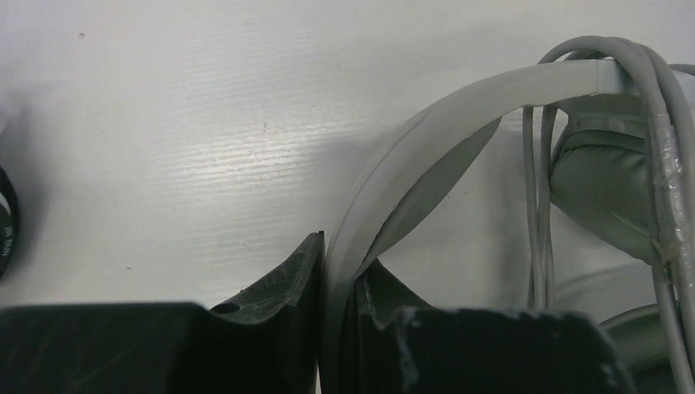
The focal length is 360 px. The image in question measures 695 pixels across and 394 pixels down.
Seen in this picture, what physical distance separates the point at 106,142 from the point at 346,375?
0.583 ft

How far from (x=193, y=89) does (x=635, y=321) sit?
26.9 cm

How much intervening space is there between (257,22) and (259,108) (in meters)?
0.045

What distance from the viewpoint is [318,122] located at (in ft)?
0.636

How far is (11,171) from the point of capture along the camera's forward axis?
18.8cm

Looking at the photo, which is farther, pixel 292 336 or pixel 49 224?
pixel 49 224

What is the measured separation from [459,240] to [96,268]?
0.673ft

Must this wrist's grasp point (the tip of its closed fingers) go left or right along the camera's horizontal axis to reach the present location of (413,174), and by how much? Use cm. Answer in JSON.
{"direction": "right", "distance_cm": 2.0}

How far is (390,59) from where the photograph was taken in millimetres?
192

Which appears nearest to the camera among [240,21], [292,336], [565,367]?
[565,367]

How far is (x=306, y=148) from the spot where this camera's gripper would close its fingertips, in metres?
0.067

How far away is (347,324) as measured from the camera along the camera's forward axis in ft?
0.325

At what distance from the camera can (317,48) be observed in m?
0.190

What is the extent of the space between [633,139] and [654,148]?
0.073 ft

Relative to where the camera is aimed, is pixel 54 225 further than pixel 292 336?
Yes

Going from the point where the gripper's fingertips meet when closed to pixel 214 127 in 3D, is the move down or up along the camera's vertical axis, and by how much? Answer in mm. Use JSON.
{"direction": "up", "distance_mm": 56}

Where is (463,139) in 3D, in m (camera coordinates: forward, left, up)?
(0.091, -0.028, 0.016)

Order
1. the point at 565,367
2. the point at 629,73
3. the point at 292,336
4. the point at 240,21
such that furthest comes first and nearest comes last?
the point at 240,21, the point at 629,73, the point at 292,336, the point at 565,367

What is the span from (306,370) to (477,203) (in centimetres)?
14.5

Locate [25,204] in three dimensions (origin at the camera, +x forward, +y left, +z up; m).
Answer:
(0.190, 0.177, -0.002)

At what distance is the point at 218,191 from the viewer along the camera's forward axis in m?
0.195

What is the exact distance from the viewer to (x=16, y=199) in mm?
187

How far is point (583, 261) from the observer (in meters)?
0.208

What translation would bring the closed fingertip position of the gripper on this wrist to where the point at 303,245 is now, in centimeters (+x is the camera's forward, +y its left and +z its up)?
(-1.8, 1.3, 0.0)

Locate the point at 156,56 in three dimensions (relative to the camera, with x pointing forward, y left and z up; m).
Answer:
(0.186, 0.103, 0.076)

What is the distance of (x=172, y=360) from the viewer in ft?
0.105

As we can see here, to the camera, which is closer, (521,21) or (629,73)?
(629,73)
